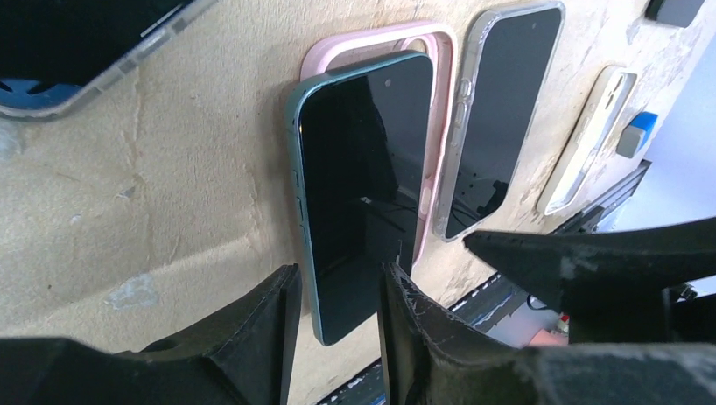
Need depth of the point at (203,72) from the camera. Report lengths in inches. The depth is 4.5 inches.
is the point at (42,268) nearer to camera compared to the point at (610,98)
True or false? True.
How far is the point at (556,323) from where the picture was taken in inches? Depth: 35.0 inches.
